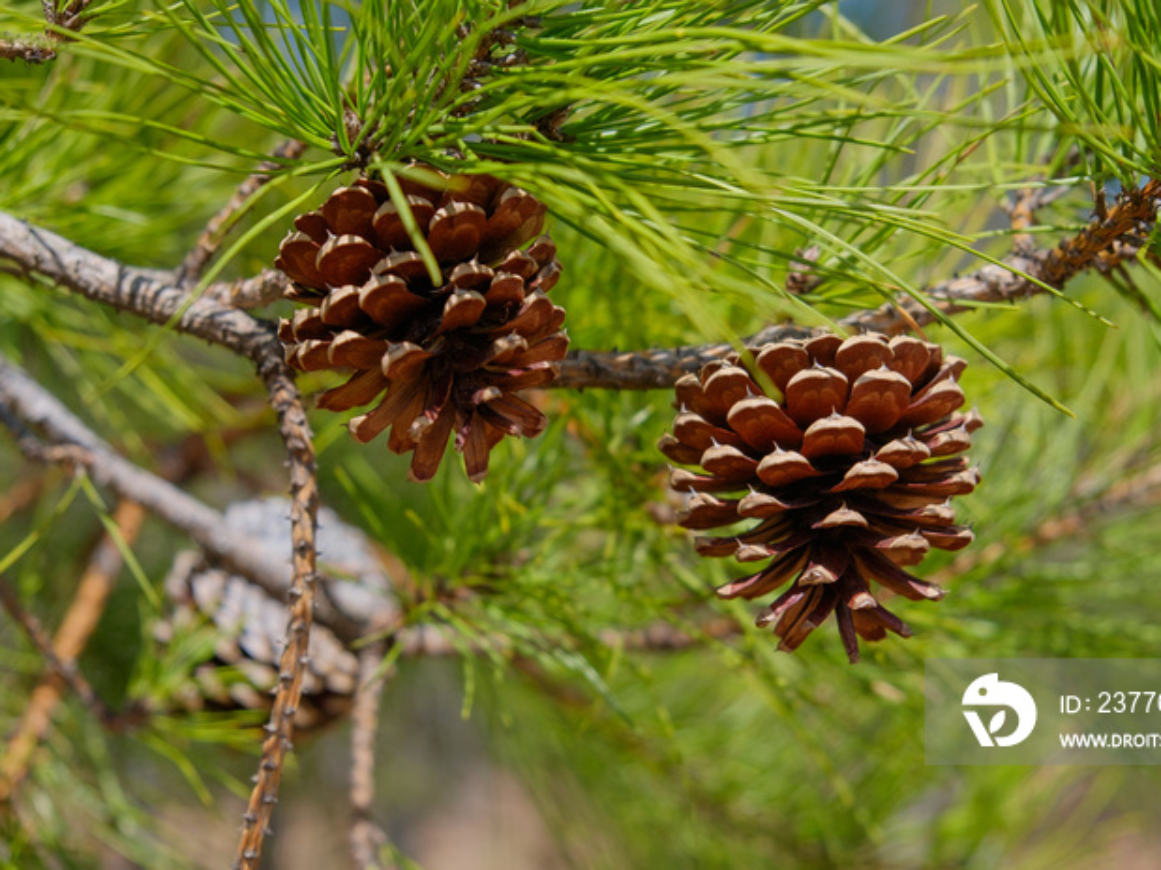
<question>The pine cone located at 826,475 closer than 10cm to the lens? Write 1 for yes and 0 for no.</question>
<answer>0</answer>
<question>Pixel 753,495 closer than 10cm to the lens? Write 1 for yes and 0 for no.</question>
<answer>0</answer>
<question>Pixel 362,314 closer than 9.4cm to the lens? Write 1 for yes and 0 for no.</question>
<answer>0</answer>
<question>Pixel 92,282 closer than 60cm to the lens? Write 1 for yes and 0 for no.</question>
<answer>1</answer>
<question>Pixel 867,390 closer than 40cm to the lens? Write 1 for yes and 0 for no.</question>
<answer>1</answer>
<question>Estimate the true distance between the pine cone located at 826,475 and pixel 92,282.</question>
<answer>16.2cm</answer>
